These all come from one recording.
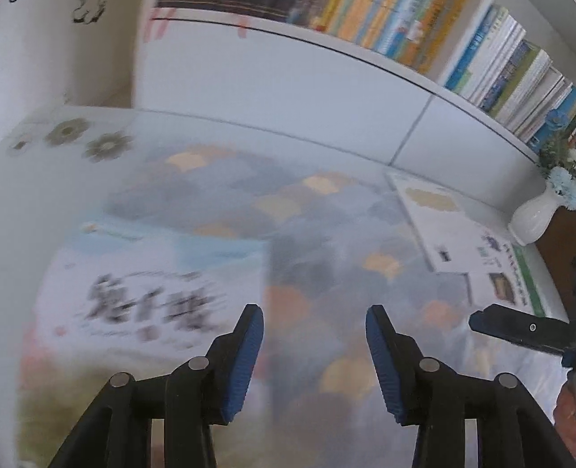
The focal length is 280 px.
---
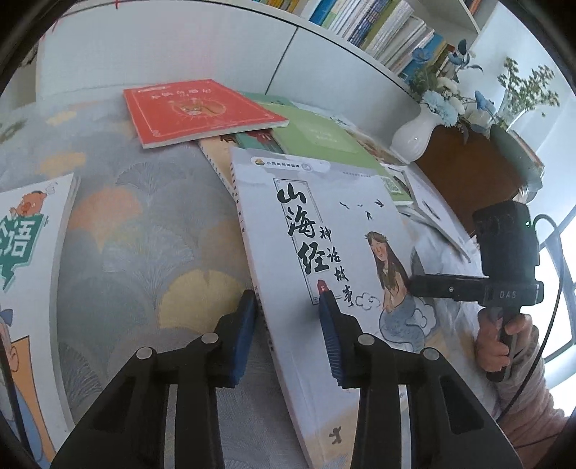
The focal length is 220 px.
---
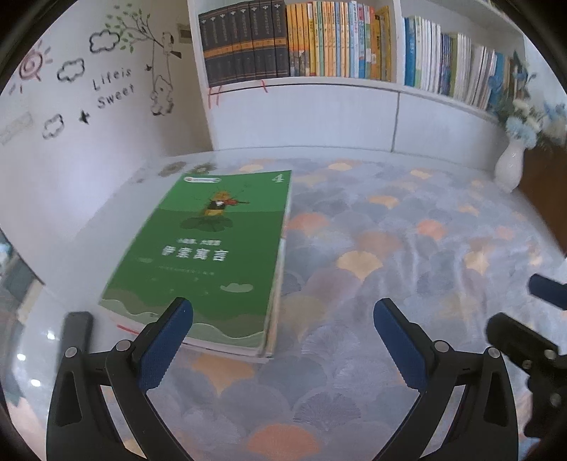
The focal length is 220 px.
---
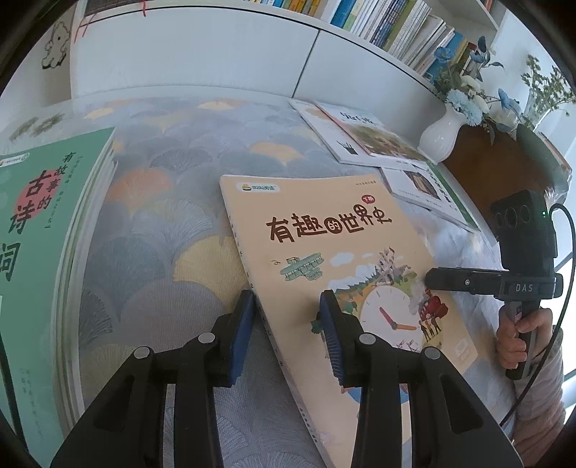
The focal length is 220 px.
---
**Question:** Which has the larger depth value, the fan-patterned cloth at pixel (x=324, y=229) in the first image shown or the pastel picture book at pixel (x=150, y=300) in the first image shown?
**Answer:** The fan-patterned cloth.

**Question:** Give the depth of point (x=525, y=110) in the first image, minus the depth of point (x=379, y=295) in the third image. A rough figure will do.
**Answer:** 182 mm.

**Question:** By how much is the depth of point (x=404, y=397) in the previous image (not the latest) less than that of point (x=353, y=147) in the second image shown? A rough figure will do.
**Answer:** 160 mm.

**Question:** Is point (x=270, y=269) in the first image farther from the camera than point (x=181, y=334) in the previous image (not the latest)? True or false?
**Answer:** True.

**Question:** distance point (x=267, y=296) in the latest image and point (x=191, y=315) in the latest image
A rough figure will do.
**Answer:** 44 mm.

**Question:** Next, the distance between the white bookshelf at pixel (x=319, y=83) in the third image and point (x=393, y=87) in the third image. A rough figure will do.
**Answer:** 182 mm.

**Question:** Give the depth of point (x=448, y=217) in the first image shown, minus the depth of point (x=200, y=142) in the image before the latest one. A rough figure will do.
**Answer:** -1830 mm.

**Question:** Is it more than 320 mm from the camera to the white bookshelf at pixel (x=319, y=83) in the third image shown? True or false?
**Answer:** True.

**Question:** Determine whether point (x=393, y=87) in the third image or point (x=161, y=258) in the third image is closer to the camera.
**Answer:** Point (x=161, y=258) in the third image.

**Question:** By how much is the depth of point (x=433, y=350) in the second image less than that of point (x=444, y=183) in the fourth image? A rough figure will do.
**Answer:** 294 mm.

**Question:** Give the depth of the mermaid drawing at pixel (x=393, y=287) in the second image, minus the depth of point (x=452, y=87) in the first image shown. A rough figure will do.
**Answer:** -236 mm.

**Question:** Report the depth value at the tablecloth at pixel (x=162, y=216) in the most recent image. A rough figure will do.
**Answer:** 134 mm.

